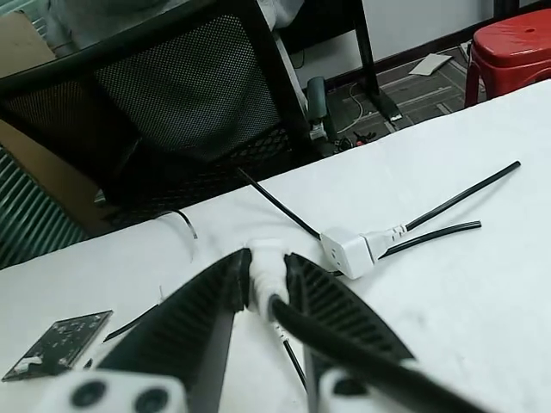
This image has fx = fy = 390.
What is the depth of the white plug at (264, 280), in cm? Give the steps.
True span ≈ 1.1 cm
Opposite edges: (250, 280), (286, 280)
Span in pixels = 286 - 250 = 36 px
Distance from the camera = focal length × true span / span in pixels = 390 × 1.1 / 36 = 11.9 cm
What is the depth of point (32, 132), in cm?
55.3
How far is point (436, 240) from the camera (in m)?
0.311
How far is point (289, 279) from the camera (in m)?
0.118
